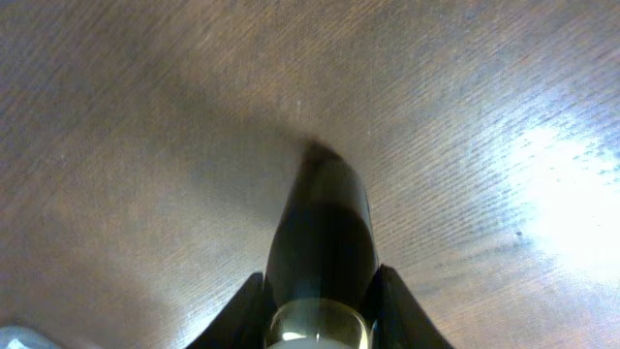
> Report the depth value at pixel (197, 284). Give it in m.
0.184
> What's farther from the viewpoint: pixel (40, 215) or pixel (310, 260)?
pixel (40, 215)
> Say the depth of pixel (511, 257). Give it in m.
0.159
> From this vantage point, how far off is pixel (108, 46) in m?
0.134
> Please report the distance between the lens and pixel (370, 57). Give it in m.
0.127
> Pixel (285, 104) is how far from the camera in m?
0.138
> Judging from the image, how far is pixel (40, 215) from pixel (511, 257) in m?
0.255
